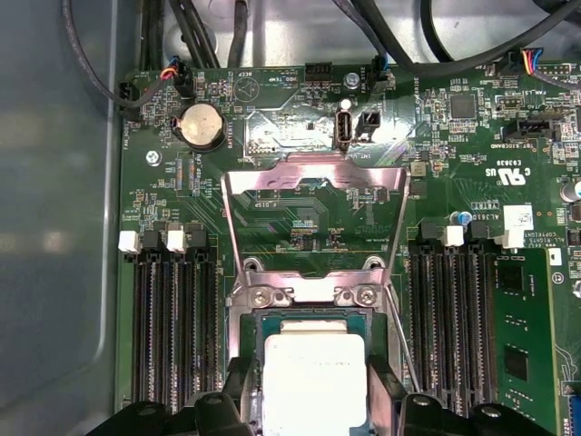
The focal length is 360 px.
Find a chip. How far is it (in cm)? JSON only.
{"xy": [463, 104], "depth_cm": 16.8}
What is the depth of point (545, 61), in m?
0.17
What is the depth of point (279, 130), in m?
0.17
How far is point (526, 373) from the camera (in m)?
0.14
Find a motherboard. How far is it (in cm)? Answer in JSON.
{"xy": [483, 143], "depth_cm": 16.7}
